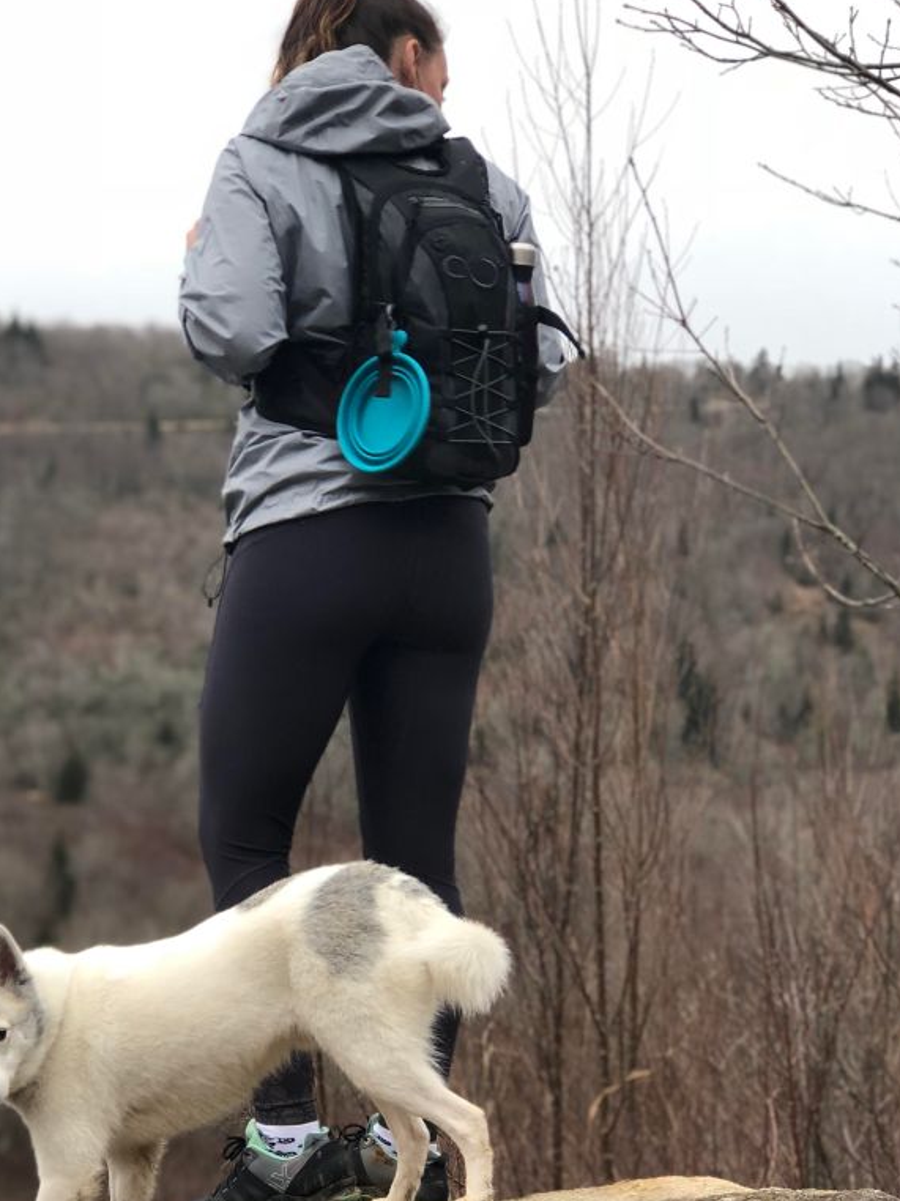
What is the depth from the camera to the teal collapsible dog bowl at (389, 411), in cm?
463.7
